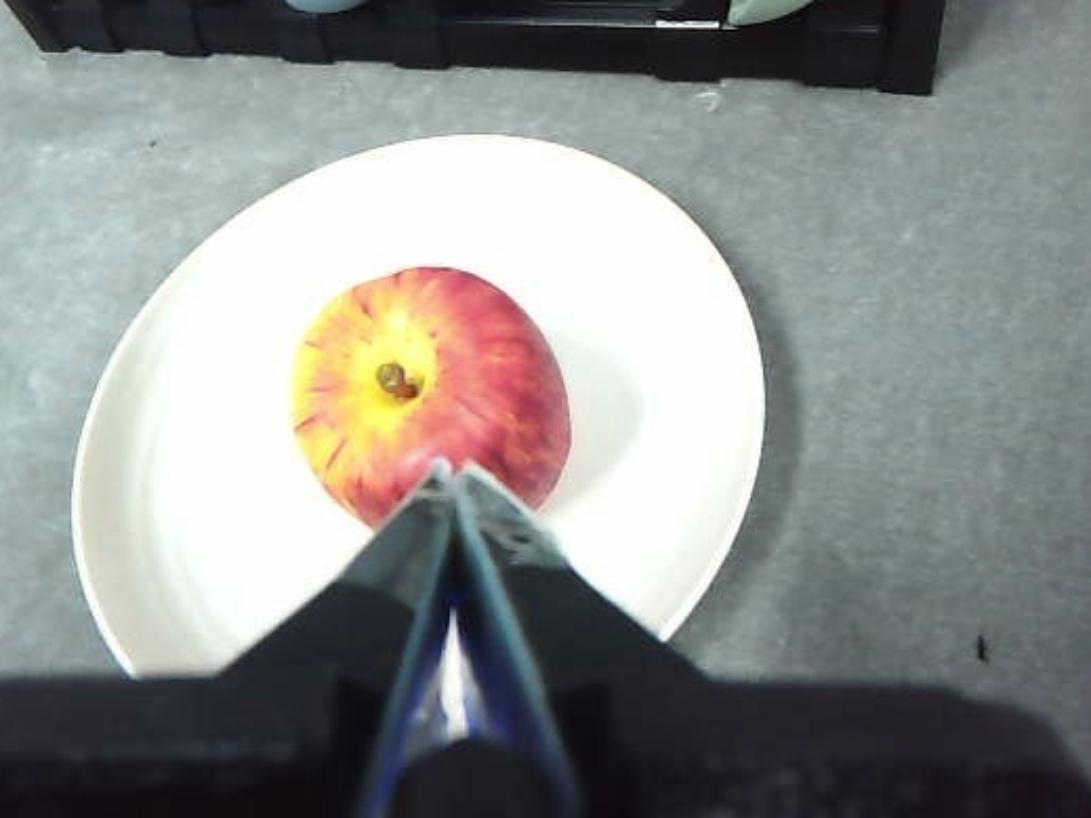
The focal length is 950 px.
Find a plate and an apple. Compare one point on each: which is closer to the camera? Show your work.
Plate: pixel (209, 419), depth ≈ 30.8 cm
Apple: pixel (429, 387), depth ≈ 22.4 cm
Depths: 22.4 < 30.8
Closer to the camera: apple
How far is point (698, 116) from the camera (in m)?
0.340
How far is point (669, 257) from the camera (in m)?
0.283
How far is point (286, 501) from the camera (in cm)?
28.7
